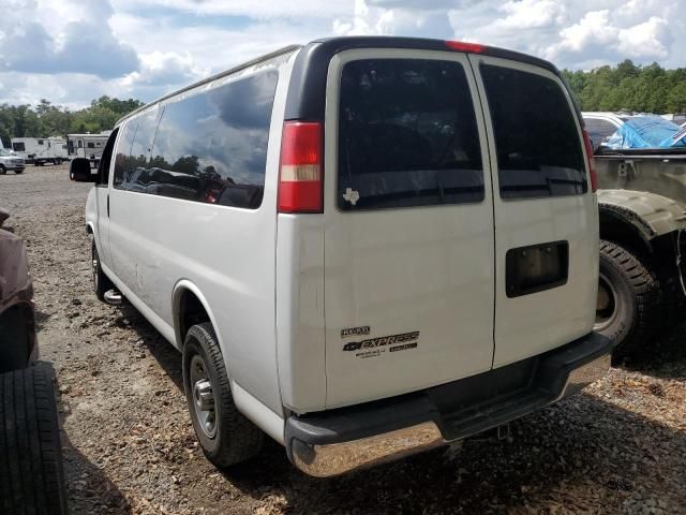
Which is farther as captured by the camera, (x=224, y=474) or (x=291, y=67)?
(x=224, y=474)

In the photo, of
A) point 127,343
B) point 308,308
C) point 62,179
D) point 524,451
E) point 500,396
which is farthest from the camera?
point 62,179

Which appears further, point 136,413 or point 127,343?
point 127,343

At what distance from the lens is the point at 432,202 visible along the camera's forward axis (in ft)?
7.76

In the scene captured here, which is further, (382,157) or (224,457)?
(224,457)

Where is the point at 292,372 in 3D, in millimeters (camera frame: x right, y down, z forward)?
(-198, 449, 2209)

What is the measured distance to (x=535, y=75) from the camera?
287 centimetres

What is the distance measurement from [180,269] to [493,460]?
82.0 inches

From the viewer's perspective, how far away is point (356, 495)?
2.95m

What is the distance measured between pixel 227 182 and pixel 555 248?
1635 mm

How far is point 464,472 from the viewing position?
3.11 meters

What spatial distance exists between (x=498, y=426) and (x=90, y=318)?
4877mm

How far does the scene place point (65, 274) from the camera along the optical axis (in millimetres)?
8094

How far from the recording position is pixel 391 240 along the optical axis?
7.41 feet

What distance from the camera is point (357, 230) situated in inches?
86.4

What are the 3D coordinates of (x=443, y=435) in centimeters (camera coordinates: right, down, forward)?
(43, 76, 243)

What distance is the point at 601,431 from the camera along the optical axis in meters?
3.50

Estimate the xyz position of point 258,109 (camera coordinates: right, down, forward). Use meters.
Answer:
(-0.37, -0.65, 2.51)

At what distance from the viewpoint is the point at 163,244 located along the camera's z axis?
3.53 m

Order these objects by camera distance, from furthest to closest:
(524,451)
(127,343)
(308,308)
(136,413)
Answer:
(127,343) > (136,413) > (524,451) > (308,308)

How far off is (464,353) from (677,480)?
1.52m

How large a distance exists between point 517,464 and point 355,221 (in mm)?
1885

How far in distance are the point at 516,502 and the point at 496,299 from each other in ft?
3.56
